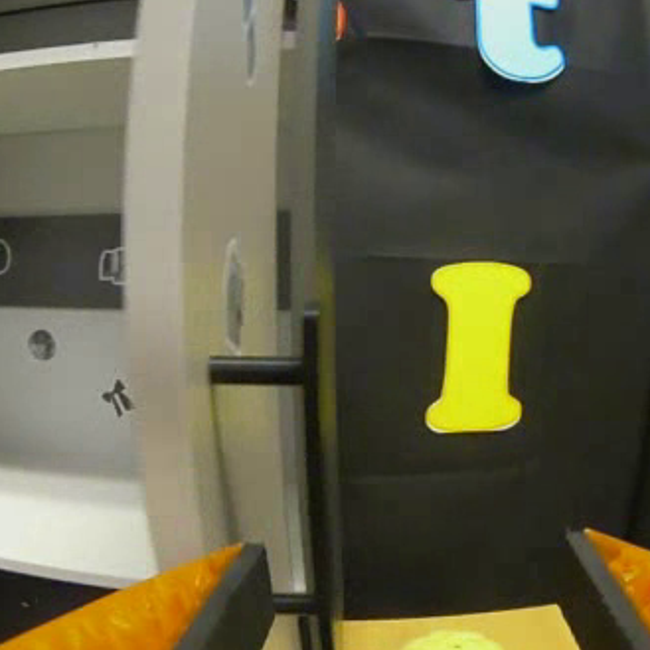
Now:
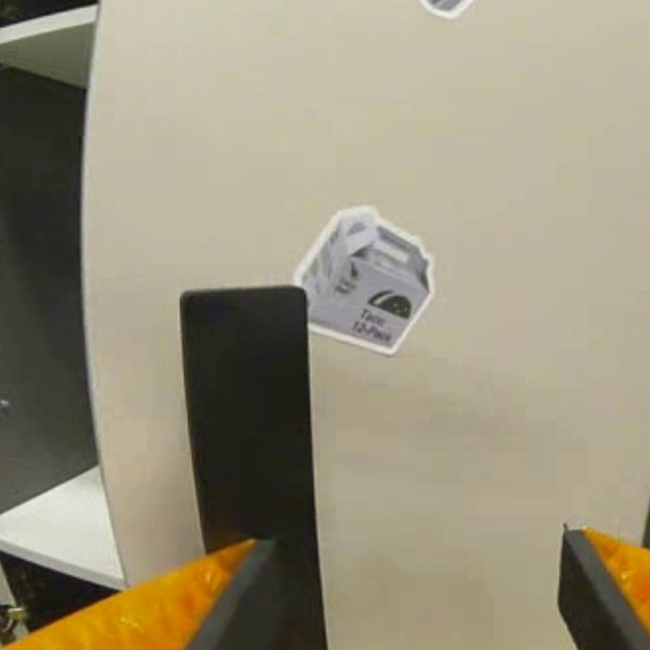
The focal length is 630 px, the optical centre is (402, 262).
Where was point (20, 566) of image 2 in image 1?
out of view
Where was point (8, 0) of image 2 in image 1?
out of view
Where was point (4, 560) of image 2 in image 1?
out of view
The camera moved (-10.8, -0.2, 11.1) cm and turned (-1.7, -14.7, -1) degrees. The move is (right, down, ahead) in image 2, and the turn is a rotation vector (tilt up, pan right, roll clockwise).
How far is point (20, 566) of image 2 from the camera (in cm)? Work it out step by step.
Match in image 1: out of view, so can't triangulate
Depth by eye ≈ 43.0 cm
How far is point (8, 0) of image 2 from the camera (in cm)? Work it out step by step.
Match in image 1: out of view, so can't triangulate
Depth by eye ≈ 41.3 cm
